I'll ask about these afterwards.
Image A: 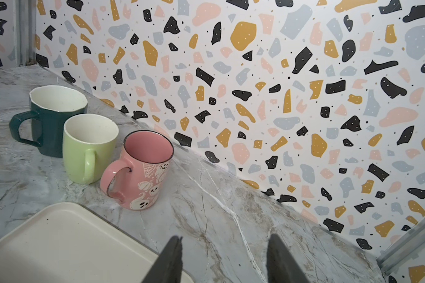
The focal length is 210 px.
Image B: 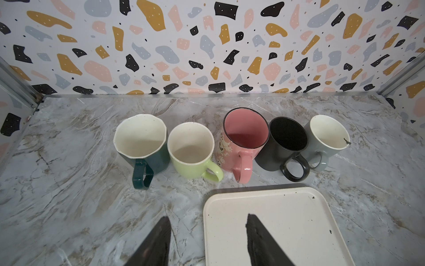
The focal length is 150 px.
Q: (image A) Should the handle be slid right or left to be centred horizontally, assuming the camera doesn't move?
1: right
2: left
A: 1: right
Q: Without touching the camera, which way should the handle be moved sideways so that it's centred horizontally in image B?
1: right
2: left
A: 2: left
